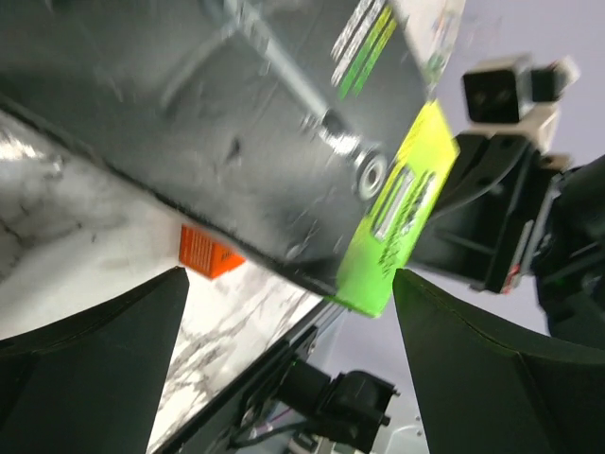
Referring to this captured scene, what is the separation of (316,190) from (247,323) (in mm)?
245

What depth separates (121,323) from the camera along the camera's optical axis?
98 millimetres

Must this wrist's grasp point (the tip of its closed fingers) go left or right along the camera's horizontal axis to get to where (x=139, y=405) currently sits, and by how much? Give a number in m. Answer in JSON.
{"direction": "left", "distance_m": 0.043}

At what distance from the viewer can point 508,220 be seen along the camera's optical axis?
231 millimetres

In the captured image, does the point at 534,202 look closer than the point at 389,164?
No

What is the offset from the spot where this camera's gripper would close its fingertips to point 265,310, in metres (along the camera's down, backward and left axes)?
(0.060, -0.221, 0.033)

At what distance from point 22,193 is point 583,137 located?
2.226 feet

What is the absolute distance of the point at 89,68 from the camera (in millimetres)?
74

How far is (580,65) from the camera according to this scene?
533 millimetres

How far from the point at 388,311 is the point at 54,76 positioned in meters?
0.740

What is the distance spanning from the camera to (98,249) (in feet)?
0.525

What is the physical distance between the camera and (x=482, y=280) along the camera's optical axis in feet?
0.758

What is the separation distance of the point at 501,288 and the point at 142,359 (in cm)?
20.6

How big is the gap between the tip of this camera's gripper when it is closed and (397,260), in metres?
0.058

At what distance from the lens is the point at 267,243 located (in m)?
0.120

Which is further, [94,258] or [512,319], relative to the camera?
[512,319]

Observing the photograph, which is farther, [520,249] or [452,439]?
[520,249]

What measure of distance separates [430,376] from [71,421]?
9.3 centimetres

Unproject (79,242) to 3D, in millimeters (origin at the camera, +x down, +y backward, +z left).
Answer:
(5, -150, 92)

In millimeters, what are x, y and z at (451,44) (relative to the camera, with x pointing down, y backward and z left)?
(-295, -580, -232)

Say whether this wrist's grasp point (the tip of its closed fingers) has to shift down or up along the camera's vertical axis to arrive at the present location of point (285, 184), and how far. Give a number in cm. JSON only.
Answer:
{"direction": "up", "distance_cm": 3.3}

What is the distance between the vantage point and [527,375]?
6.2cm

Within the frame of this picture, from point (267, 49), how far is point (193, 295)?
0.596 feet

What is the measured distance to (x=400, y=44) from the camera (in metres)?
0.134

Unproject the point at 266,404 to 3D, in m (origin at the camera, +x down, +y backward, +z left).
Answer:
(0.225, -0.480, 0.051)

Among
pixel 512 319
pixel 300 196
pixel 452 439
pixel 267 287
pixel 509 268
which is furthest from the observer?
pixel 512 319

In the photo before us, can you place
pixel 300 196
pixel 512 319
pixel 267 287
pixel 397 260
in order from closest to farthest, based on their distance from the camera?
1. pixel 300 196
2. pixel 397 260
3. pixel 267 287
4. pixel 512 319
